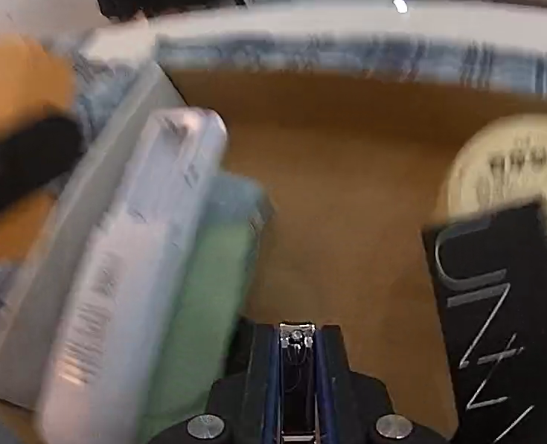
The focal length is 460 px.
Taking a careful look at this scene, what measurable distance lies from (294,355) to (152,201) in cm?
8.0

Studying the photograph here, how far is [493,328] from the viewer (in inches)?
3.72

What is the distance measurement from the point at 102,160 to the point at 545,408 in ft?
0.645

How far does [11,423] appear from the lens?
14.8 centimetres

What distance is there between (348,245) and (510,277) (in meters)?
0.092

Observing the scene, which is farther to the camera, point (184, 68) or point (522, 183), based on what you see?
point (184, 68)

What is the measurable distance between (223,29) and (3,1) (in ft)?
5.307

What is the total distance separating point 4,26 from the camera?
4.636ft

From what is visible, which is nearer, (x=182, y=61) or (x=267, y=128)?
(x=267, y=128)

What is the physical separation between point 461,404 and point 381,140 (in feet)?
0.455

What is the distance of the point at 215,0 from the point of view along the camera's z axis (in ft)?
4.153

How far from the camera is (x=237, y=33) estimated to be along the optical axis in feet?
0.965

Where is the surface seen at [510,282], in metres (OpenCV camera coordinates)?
(0.055, 0.014, 0.096)

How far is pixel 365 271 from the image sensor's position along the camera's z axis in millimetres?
178

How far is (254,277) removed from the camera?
190mm

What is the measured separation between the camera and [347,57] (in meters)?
0.251

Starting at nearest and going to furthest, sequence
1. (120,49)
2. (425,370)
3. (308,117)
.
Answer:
(425,370), (308,117), (120,49)

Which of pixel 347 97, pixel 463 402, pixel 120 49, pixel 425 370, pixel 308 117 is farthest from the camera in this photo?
pixel 120 49

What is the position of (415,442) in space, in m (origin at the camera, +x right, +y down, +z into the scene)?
(0.026, 0.040, 0.074)

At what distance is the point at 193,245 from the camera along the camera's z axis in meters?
0.169

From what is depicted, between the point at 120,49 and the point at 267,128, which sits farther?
the point at 120,49

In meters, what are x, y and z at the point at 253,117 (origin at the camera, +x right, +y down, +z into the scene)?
(-0.010, -0.053, 0.231)

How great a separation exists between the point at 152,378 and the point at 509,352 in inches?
4.51
